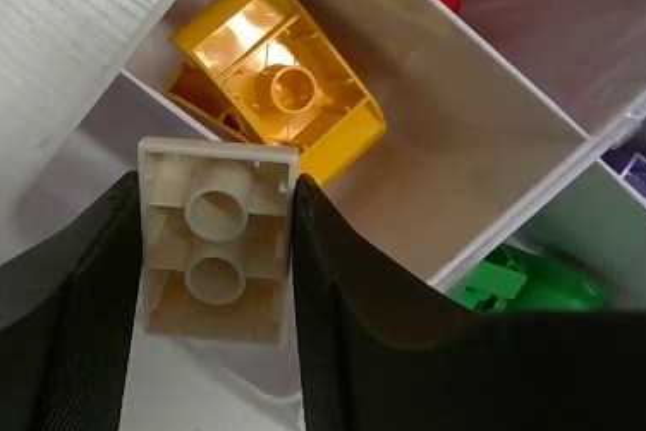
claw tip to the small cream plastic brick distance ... 0.8cm
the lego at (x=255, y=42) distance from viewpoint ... 18.2cm
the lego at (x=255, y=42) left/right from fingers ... right: 0.8cm
